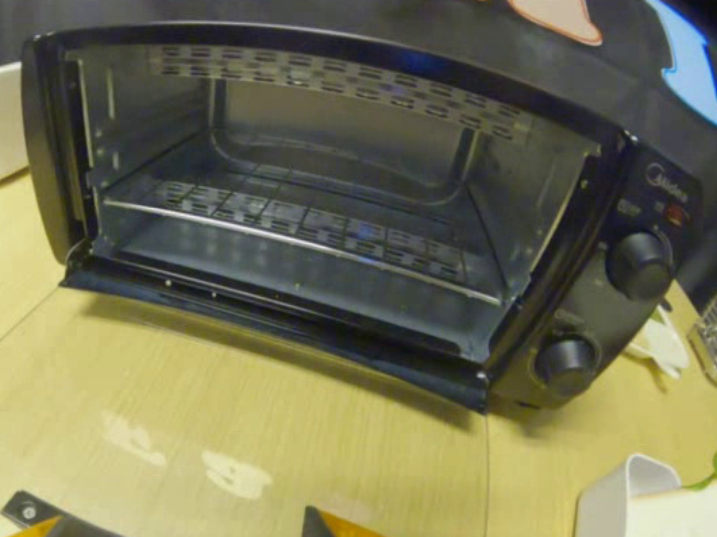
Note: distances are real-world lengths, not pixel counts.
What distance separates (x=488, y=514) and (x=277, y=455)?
122 millimetres

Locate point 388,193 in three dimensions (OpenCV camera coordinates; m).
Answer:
(0.028, -0.073, 0.377)

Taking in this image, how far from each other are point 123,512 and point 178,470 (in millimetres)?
35

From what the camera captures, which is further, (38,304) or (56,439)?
(38,304)

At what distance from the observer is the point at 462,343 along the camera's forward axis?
0.809ft

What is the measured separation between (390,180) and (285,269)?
15.8cm

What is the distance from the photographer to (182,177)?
0.31m

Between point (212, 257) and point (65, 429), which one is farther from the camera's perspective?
point (212, 257)

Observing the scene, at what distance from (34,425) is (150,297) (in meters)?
0.10

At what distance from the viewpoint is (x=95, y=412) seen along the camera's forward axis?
0.587ft

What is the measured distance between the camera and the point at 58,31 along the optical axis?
0.492 ft

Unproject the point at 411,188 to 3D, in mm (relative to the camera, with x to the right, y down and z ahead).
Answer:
(49, -80, 385)

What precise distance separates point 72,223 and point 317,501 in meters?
0.22

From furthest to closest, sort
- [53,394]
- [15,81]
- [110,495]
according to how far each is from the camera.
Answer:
[15,81], [53,394], [110,495]

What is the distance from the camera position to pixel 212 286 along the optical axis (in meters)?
0.23

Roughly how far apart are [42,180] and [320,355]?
7.97 inches

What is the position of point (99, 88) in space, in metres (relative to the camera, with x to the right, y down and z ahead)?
(-0.123, -0.120, 0.192)

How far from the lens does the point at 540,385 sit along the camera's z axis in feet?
0.76

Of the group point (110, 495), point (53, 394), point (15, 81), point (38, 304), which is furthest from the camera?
point (15, 81)

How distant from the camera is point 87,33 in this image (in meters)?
0.15

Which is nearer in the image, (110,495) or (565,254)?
(110,495)

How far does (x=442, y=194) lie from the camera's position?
38.3cm

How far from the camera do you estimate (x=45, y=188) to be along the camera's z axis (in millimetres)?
201
